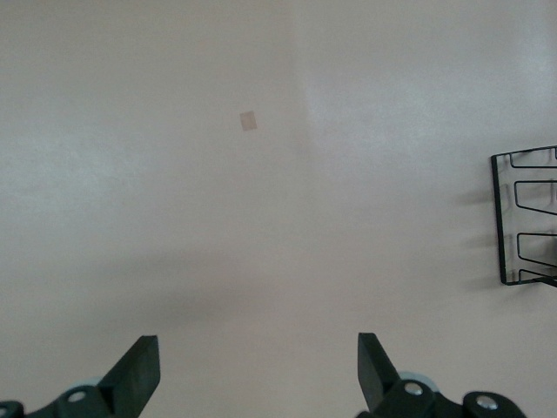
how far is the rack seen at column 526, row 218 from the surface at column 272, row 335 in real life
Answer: Around 48 centimetres
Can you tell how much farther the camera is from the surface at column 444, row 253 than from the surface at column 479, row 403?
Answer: Around 49 centimetres
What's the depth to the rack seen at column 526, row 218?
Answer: Around 57 centimetres
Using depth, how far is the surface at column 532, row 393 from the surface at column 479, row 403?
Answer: Around 70 centimetres
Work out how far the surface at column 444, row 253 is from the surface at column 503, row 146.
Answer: Around 21 centimetres
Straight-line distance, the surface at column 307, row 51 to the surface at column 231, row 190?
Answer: Around 26 centimetres
